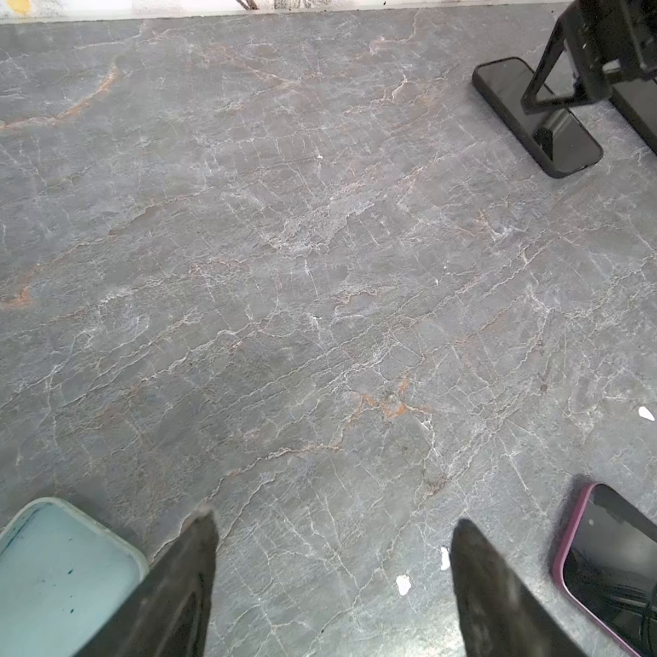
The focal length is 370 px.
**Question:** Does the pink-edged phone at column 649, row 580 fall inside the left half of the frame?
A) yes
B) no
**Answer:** B

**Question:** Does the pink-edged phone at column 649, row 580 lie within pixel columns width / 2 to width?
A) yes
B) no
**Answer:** A

